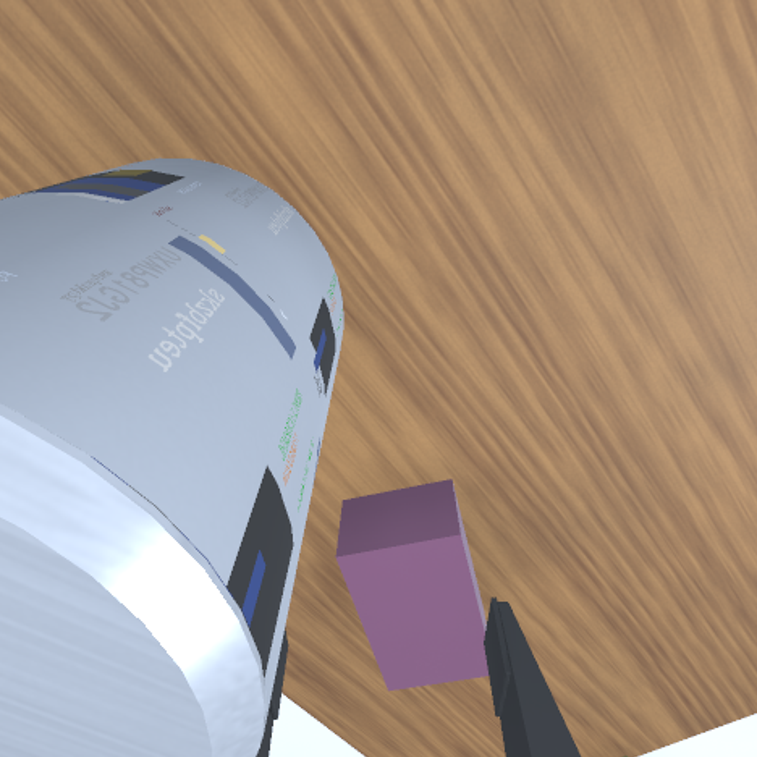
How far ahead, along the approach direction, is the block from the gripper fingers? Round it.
~0.03 metres
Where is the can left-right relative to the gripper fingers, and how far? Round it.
0.02 metres left
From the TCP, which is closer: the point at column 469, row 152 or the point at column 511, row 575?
the point at column 511, row 575
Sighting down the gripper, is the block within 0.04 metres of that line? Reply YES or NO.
YES
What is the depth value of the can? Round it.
~0.04 metres
